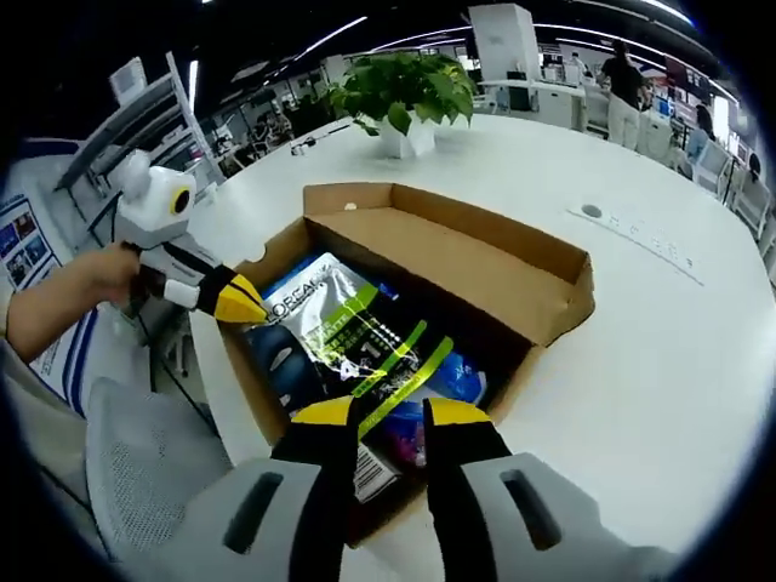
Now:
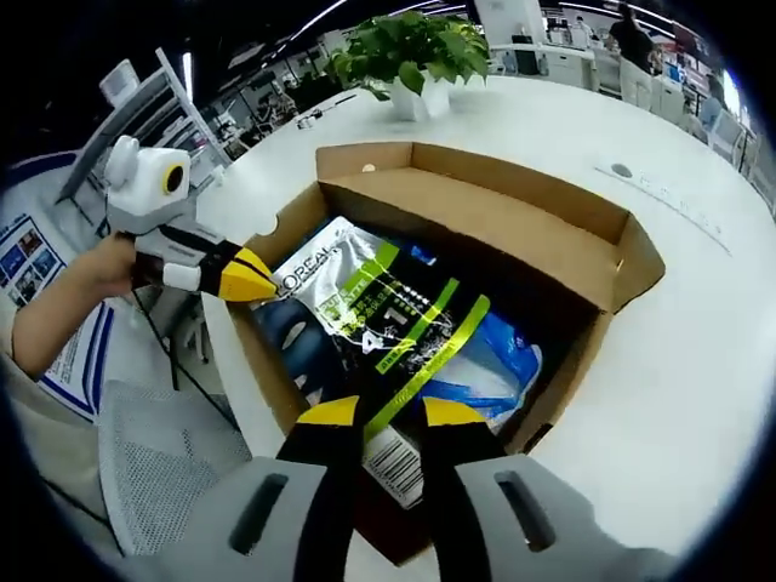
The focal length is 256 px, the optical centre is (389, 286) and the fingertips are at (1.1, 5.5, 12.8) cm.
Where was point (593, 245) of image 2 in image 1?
[551, 284]
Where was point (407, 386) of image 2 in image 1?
[378, 410]
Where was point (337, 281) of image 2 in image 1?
[322, 314]
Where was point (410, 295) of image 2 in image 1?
[384, 332]
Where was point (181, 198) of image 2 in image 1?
[185, 219]
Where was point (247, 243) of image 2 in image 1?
[237, 267]
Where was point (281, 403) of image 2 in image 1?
[267, 417]
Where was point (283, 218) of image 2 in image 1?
[270, 248]
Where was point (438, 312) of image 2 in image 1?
[408, 348]
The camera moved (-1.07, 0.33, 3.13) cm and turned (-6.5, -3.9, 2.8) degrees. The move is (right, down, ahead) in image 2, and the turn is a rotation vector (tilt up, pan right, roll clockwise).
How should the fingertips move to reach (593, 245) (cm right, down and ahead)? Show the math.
Same point in image 1: (551, 284)
Lens distortion: too large to triangulate
Estimated depth ≈ 16.2 cm
Right of the camera ≈ 17.1 cm
Down from the camera ≈ -3.4 cm
From the fingertips = (right, down, depth) - fingertips = (17.1, -3.4, 16.2) - (1.1, 5.5, 12.8) = (16.0, -8.9, 3.4) cm
Between the fingers? no
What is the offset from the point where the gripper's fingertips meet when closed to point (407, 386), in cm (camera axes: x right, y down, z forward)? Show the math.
Same point in image 1: (378, 410)
Lens distortion: too large to triangulate
Estimated depth ≈ 13.0 cm
Right of the camera ≈ 1.0 cm
Down from the camera ≈ 5.4 cm
From the fingertips = (right, down, depth) - fingertips = (1.0, 5.4, 13.0) - (1.1, 5.5, 12.8) = (-0.1, -0.1, 0.2) cm
Between the fingers? yes
